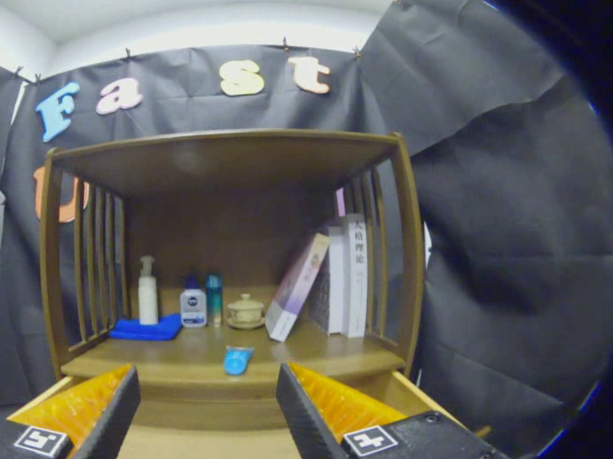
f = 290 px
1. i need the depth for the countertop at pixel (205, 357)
40 centimeters
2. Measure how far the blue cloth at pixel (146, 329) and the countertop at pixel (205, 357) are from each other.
17 centimeters
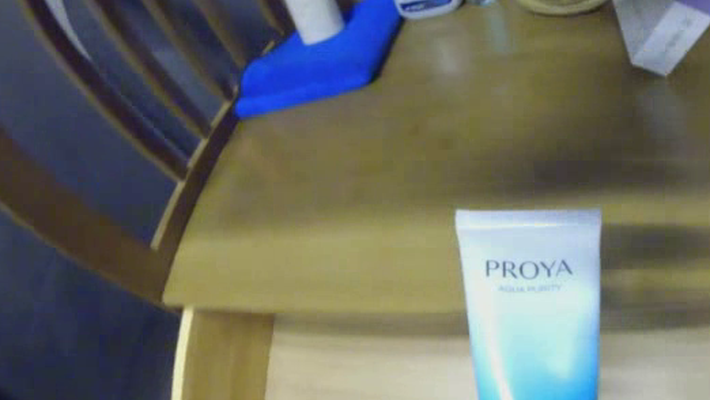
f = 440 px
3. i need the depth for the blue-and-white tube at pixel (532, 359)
10 centimeters
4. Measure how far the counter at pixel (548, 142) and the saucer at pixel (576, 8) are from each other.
16 centimeters
